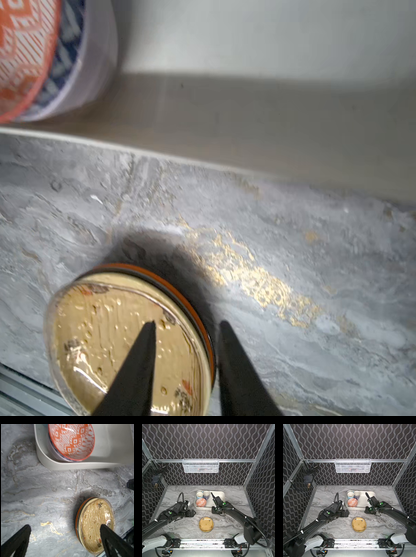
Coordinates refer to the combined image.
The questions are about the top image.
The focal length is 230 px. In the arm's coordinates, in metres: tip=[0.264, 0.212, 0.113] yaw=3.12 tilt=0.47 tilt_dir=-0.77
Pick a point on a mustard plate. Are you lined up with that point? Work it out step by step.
Mustard plate: at (99, 331)
Where the gripper would land: (228, 247)
Offset right in the picture ≈ -0.112 m
Offset up in the picture ≈ -0.078 m
Picture right, in the arm's axes = (cos(yaw), sin(yaw)) = (cos(3.12), sin(3.12)) = (-1.000, 0.022)
Picture up, in the arm's axes = (-sin(yaw), cos(yaw)) = (-0.022, -1.000)
Move = offset right * picture right + offset up * picture up = -0.112 * (-1.000, 0.022) + (-0.078) * (-0.022, -1.000) = (0.114, 0.076) m
Target = tip + move = (0.264, 0.212) + (0.114, 0.076) = (0.378, 0.288) m
Length of the move = sqrt(0.114^2 + 0.076^2) = 0.137 m
Lined up (within 0.02 m)? 0.137 >= 0.02, so no
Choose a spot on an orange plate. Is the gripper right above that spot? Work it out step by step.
Orange plate: at (175, 291)
Where the gripper would land: (228, 247)
Offset right in the picture ≈ -0.036 m
Offset up in the picture ≈ -0.030 m
Picture right, in the arm's axes = (cos(yaw), sin(yaw)) = (cos(3.12), sin(3.12)) = (-1.000, 0.022)
Picture up, in the arm's axes = (-sin(yaw), cos(yaw)) = (-0.022, -1.000)
Move = offset right * picture right + offset up * picture up = -0.036 * (-1.000, 0.022) + (-0.030) * (-0.022, -1.000) = (0.037, 0.029) m
Target = tip + move = (0.264, 0.212) + (0.037, 0.029) = (0.301, 0.241) m
Length of the move = sqrt(0.037^2 + 0.029^2) = 0.047 m
Lined up (within 0.02 m)? 0.047 >= 0.02, so no
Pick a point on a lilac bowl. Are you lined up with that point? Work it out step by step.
Lilac bowl: at (96, 72)
Where the gripper would land: (228, 247)
Offset right in the picture ≈ -0.075 m
Offset up in the picture ≈ 0.116 m
Picture right, in the arm's axes = (cos(yaw), sin(yaw)) = (cos(3.12), sin(3.12)) = (-1.000, 0.022)
Picture up, in the arm's axes = (-sin(yaw), cos(yaw)) = (-0.022, -1.000)
Move = offset right * picture right + offset up * picture up = -0.075 * (-1.000, 0.022) + 0.116 * (-0.022, -1.000) = (0.072, -0.118) m
Target = tip + move = (0.264, 0.212) + (0.072, -0.118) = (0.336, 0.094) m
Length of the move = sqrt(0.072^2 + (-0.118)^2) = 0.138 m
Lined up (within 0.02 m)? 0.138 >= 0.02, so no
